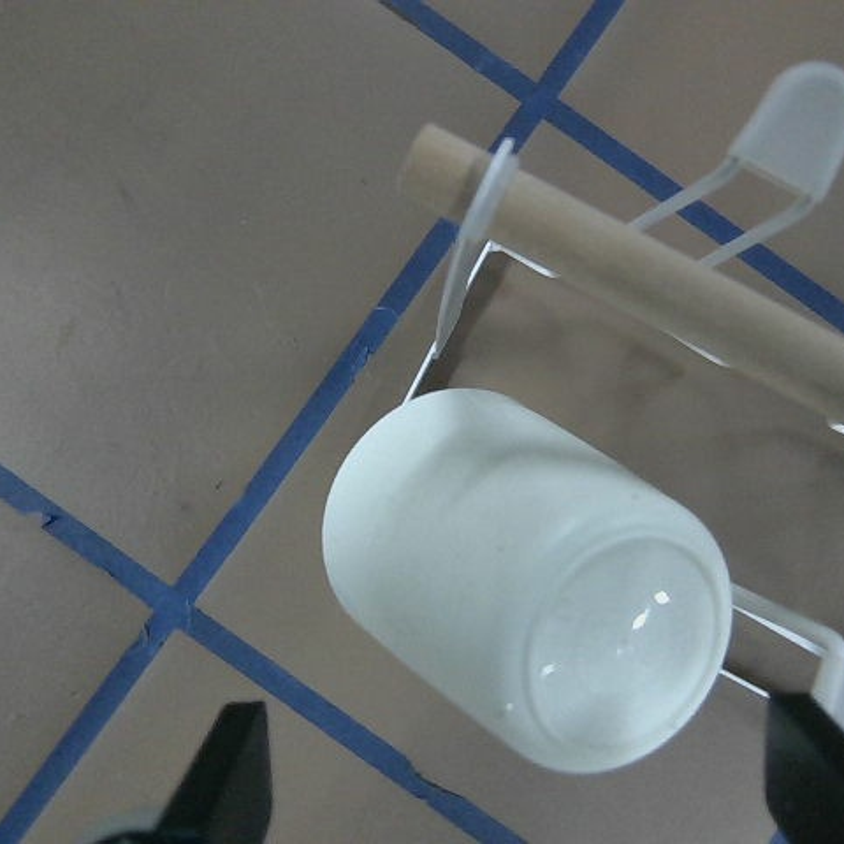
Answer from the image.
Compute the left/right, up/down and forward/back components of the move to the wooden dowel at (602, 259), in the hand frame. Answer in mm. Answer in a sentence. From the current fingertip position, the wooden dowel at (602, 259) is reached by moving 15 millimeters right, 89 millimeters up and 4 millimeters back.
